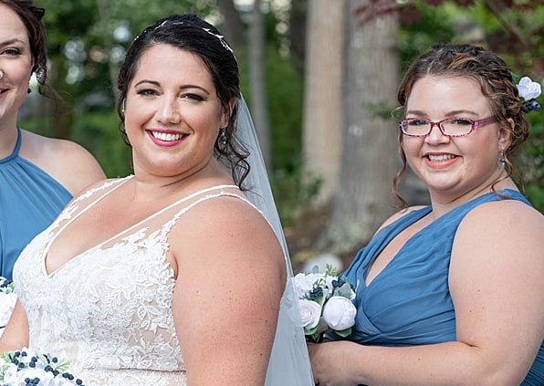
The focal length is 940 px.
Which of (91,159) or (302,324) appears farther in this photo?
(91,159)

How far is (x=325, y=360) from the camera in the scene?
2875mm

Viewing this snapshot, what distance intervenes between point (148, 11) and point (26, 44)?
532 inches

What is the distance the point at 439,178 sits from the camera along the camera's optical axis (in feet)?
9.24

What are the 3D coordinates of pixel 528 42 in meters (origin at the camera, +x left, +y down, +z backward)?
(-1.72, -1.01, -6.47)

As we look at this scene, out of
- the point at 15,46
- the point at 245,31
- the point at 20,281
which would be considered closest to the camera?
the point at 20,281

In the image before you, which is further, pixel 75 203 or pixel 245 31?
pixel 245 31

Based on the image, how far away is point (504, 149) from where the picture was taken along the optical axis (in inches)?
112

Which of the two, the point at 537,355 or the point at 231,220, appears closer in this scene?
the point at 231,220

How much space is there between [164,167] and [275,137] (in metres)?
15.5

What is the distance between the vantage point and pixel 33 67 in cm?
326

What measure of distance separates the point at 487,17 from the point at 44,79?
446 inches

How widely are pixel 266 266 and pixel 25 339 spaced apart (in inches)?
35.9

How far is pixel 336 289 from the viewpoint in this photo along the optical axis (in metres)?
3.00

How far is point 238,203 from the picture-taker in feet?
7.90

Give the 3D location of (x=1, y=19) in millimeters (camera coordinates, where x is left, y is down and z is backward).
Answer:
(915, -588, -3138)

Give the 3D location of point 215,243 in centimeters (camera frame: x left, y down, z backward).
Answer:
(14, 12, -229)

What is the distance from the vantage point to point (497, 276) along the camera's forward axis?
257 cm

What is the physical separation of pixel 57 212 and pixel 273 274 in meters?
1.31

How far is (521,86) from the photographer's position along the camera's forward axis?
2926mm

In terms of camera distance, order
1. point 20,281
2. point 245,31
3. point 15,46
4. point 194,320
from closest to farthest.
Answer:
point 194,320, point 20,281, point 15,46, point 245,31

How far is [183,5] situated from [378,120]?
7.15 m

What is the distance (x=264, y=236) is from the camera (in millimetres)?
2327
